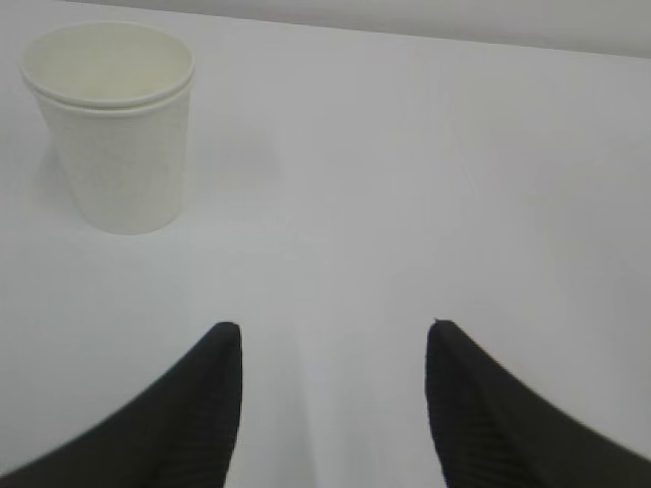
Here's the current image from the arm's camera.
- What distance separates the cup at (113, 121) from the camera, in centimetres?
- Approximately 20.4 centimetres.
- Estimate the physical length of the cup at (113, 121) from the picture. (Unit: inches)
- Approximately 3.9 inches.
